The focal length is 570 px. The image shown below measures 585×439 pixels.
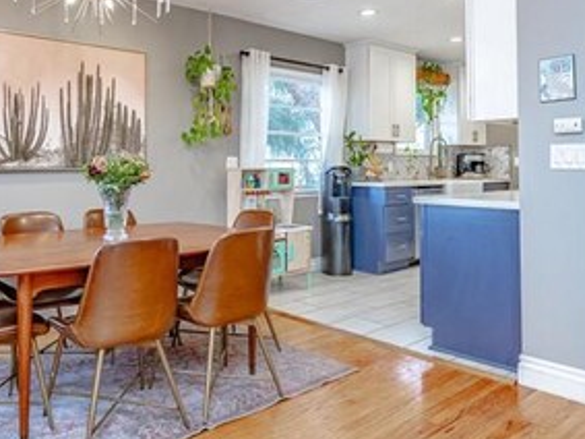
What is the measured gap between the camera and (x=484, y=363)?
3.30 meters

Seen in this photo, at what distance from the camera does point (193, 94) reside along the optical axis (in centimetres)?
461

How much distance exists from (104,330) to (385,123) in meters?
4.53

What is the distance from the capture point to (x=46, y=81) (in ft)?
12.1

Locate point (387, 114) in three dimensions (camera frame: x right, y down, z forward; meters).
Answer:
(0.99, -1.15, 6.16)

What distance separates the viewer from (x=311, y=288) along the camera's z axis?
16.8ft

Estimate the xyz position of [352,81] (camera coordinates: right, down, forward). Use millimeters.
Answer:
(615, -1491, 6031)

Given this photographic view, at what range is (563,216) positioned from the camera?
2826mm

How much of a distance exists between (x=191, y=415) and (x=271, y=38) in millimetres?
3753

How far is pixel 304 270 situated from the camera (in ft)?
17.0

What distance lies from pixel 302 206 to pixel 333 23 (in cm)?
180

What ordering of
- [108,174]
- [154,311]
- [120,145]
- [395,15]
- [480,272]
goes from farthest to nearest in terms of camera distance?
[395,15]
[120,145]
[480,272]
[108,174]
[154,311]

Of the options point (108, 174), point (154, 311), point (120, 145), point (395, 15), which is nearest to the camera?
point (154, 311)

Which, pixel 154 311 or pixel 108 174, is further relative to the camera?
pixel 108 174

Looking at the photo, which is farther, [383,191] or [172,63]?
[383,191]

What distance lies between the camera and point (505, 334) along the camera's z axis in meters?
3.19

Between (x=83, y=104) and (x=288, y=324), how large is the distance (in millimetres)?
2105

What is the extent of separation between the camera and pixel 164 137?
14.7ft

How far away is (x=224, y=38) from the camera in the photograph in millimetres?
4841

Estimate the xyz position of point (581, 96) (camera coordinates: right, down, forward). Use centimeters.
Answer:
(131, -58, 269)

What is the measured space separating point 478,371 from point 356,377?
0.65m

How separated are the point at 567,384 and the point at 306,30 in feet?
12.5

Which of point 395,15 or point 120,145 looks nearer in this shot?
point 120,145
